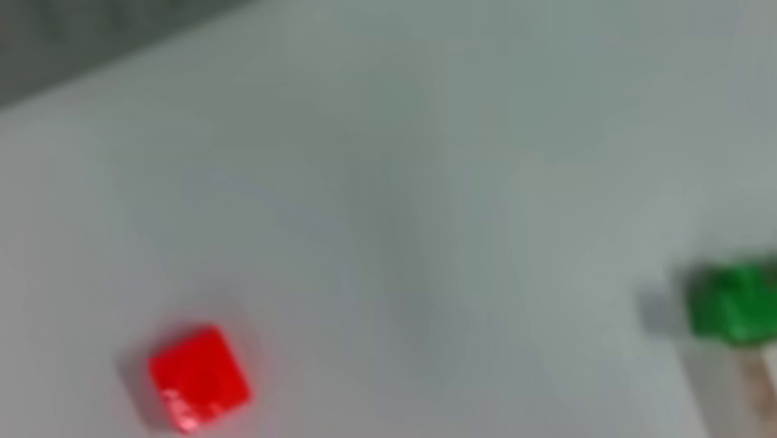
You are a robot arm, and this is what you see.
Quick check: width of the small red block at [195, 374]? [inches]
0.6 in

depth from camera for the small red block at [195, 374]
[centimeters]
22.9 cm

